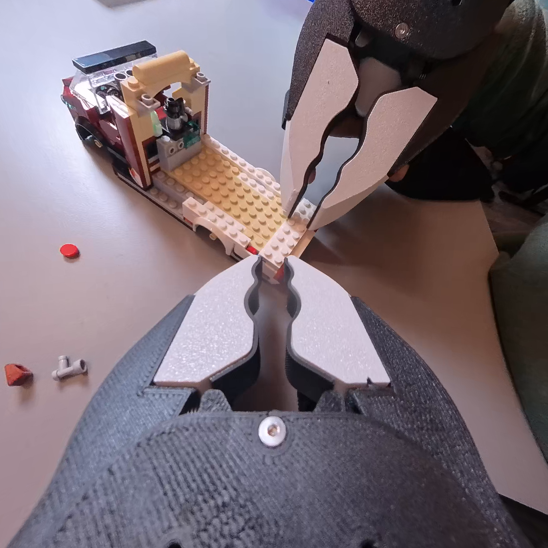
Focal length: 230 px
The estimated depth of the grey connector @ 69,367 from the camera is 11.0 cm.
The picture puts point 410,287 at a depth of 20.3 cm.
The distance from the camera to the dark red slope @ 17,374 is 10.1 cm.
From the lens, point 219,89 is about 24.0 cm away.
